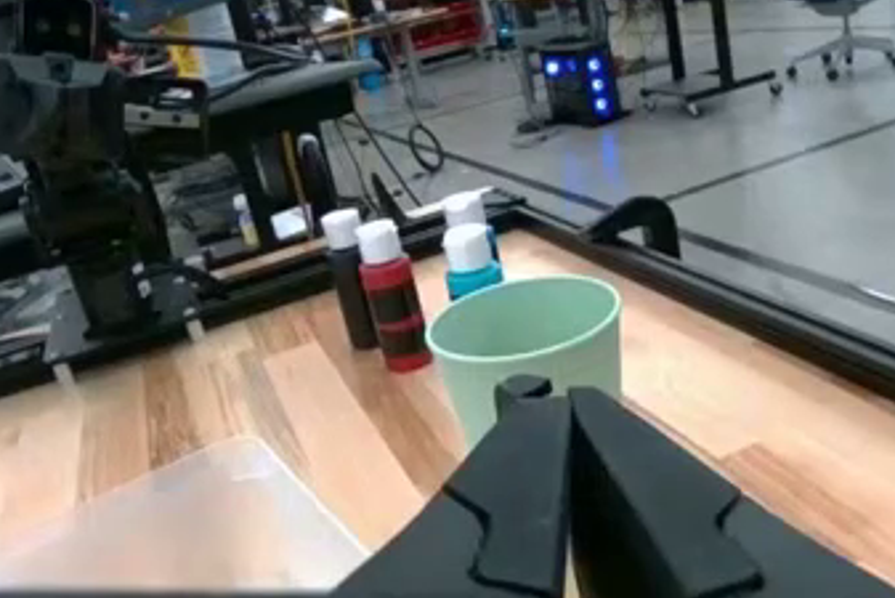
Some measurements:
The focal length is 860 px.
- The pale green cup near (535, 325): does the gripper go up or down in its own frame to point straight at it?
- In the gripper frame, pointing straight at the pale green cup near (535, 325) requires the gripper to move down.
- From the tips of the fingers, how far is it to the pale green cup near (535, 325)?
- The fingertips are 26.7 cm from the pale green cup near (535, 325).
